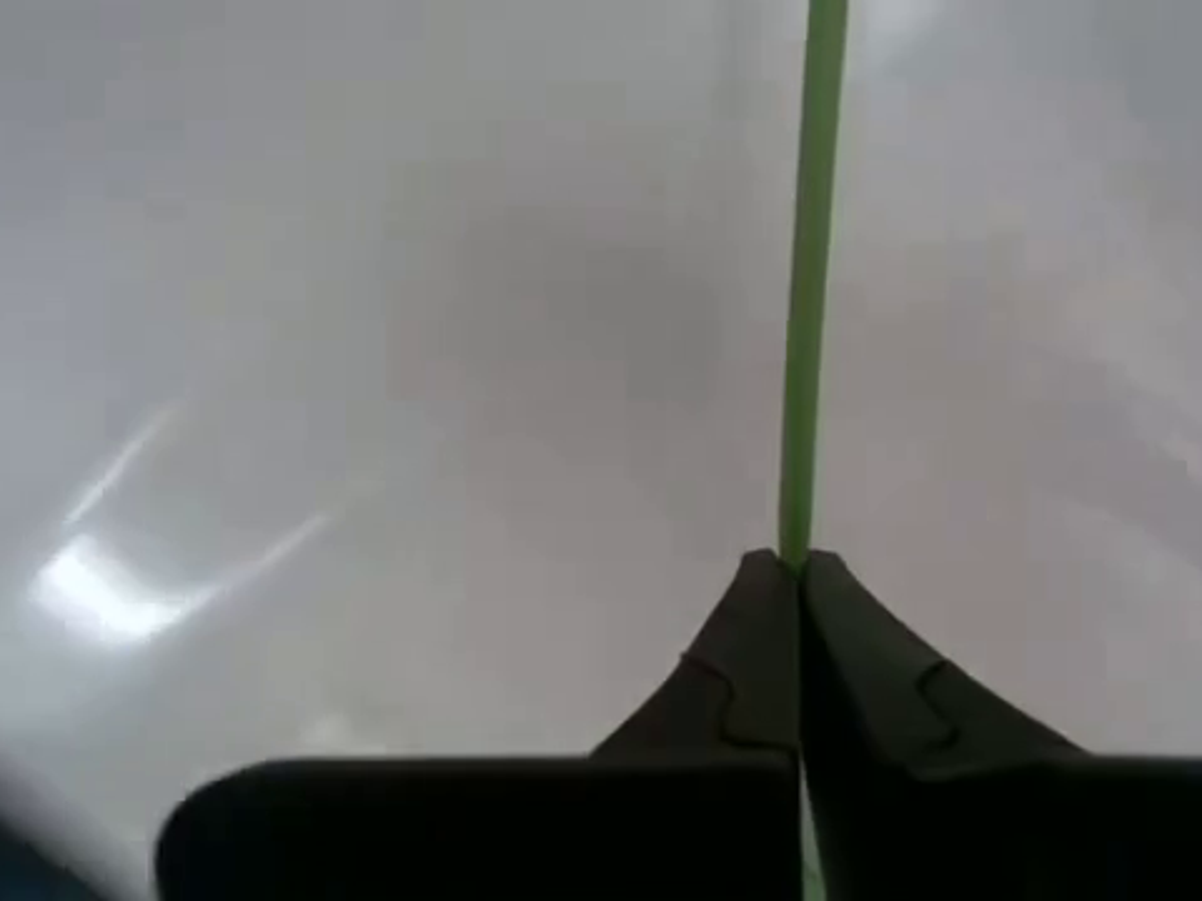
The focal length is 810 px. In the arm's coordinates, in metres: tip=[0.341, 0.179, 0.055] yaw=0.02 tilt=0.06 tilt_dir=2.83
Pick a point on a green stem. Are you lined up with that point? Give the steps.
Green stem: pixel (820, 116)
Spot straight below the gripper: (786, 449)
Error right in the image ~ 0.004 m
Error up in the image ~ 0.062 m
Image right, in the arm's axes = (cos(yaw), sin(yaw)) = (cos(0.02), sin(0.02)) = (1.000, 0.020)
Image up, in the arm's axes = (-sin(yaw), cos(yaw)) = (-0.020, 1.000)
Move = error right * image right + error up * image up = 0.004 * (1.000, 0.020) + 0.062 * (-0.020, 1.000) = (0.003, 0.062) m
Goal = tip + move = (0.341, 0.179) + (0.003, 0.062) = (0.344, 0.241) m
Distance to move = sqrt(0.003**2 + 0.062**2) = 0.062 m
Lined up (within 0.02 m)? 0.062 >= 0.02, so no
